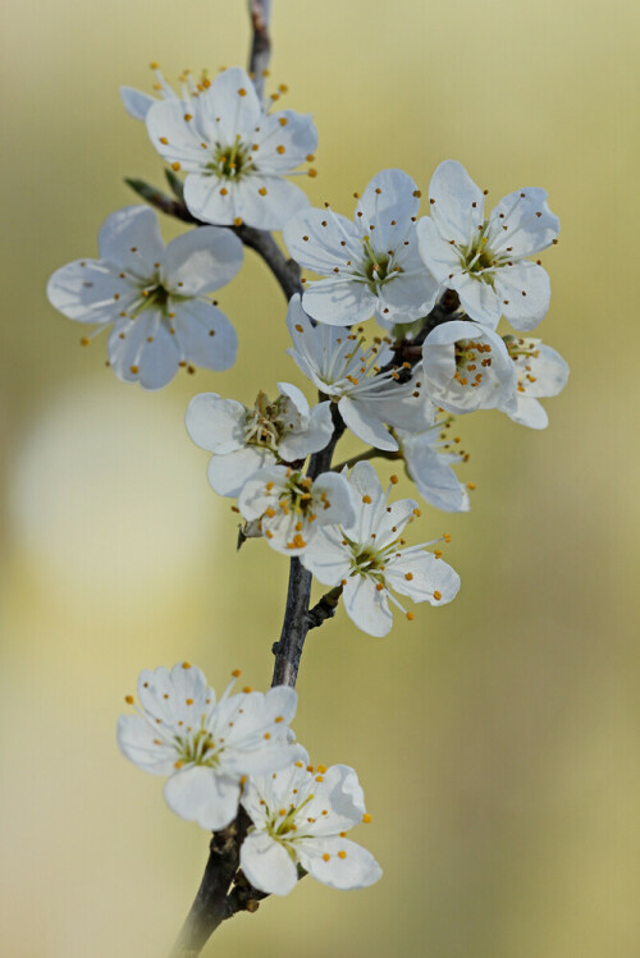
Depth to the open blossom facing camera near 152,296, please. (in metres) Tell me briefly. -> Approximately 0.13 metres.
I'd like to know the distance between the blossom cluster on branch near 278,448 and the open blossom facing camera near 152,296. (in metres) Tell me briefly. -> Roughly 0.02 metres in a straight line.
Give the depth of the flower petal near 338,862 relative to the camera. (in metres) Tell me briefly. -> Estimated at 0.12 metres.
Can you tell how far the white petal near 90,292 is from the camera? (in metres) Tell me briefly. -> The depth is 0.13 metres.
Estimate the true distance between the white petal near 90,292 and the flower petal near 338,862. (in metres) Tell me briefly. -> Roughly 0.05 metres in a straight line.
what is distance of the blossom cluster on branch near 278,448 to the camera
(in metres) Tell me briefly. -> Depth: 0.12 metres.
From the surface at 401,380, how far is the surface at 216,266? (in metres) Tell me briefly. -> approx 0.02 metres
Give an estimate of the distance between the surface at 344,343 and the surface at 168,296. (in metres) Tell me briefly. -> They're about 0.02 metres apart.
